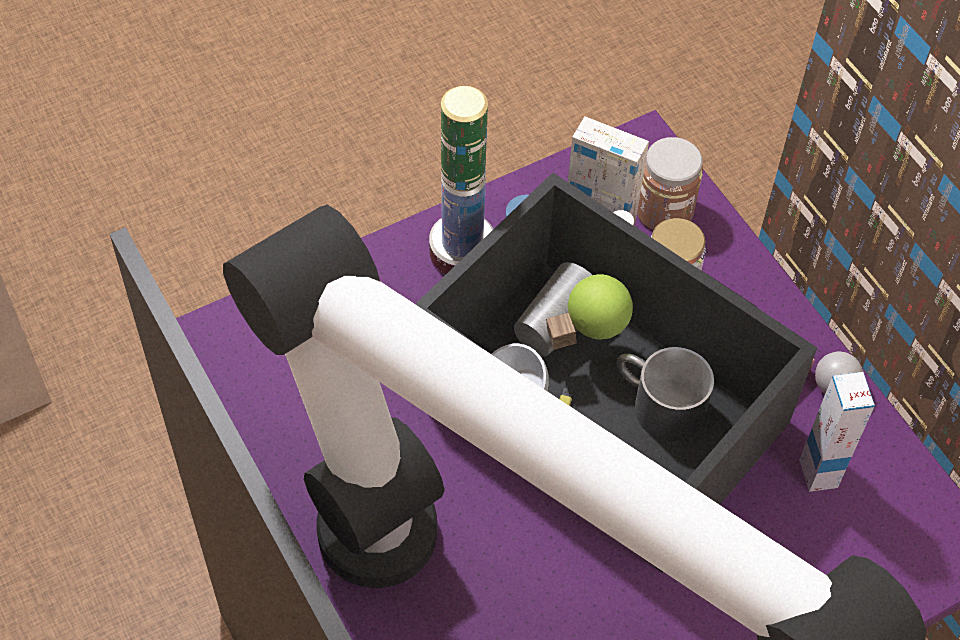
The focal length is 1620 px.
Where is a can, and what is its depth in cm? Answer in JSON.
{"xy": [462, 218], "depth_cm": 196.0}
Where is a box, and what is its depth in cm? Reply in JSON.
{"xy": [608, 165], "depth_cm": 196.8}
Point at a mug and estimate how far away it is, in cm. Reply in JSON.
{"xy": [670, 391], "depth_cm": 196.6}
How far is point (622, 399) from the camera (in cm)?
196.3
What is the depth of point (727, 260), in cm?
208.2
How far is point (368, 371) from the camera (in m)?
1.54
